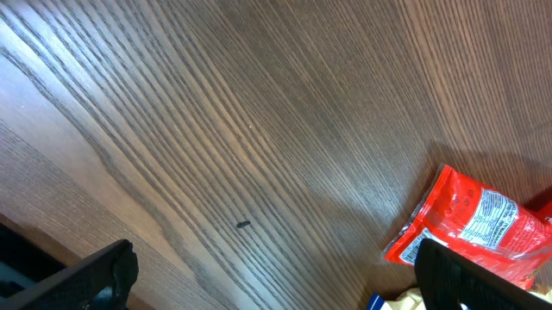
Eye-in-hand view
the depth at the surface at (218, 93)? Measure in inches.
7.8
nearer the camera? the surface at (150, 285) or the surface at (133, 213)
surface at (133, 213)
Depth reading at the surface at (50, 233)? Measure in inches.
9.7
